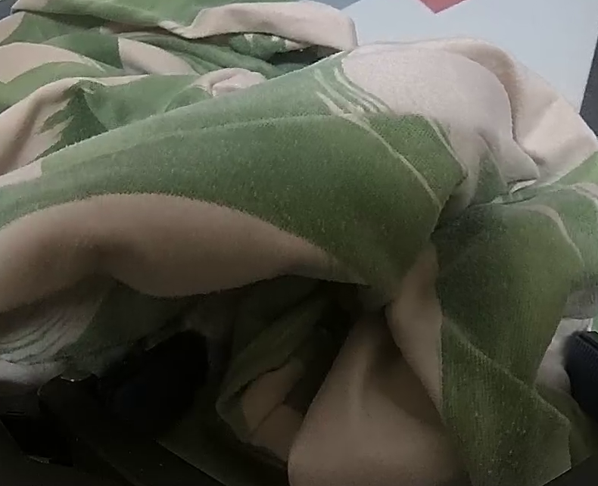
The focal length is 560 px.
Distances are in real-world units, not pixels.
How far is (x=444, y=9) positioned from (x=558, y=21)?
60 millimetres

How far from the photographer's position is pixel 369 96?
92 millimetres

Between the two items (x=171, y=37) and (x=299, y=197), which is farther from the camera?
(x=171, y=37)

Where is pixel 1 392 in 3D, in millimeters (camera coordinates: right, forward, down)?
(-52, 87, 26)

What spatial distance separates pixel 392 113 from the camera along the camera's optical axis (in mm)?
90

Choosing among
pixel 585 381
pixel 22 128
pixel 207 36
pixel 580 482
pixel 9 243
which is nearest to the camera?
pixel 580 482

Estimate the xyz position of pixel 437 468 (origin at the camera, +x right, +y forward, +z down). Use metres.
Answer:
(0.022, 0.090, 0.039)

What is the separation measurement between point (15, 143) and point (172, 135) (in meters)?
0.063

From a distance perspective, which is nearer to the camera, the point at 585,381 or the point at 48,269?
the point at 48,269

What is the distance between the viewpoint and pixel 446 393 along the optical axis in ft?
0.286

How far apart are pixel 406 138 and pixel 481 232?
0.022 metres

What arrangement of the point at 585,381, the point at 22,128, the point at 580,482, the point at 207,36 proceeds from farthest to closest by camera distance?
the point at 207,36
the point at 22,128
the point at 585,381
the point at 580,482

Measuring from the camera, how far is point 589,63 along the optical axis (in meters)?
0.232

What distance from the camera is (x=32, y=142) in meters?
0.130

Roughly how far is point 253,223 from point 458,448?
0.049 m

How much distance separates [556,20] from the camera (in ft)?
0.839

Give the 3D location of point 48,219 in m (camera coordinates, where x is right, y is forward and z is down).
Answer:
(-0.038, 0.079, -0.003)

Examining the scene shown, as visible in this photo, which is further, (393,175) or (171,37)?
(171,37)

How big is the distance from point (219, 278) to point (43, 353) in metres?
0.036

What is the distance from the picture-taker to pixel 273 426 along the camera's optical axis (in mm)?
103

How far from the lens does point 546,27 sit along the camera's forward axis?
9.94 inches

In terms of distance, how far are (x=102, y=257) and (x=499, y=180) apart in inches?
2.71

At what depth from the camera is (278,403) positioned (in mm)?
103
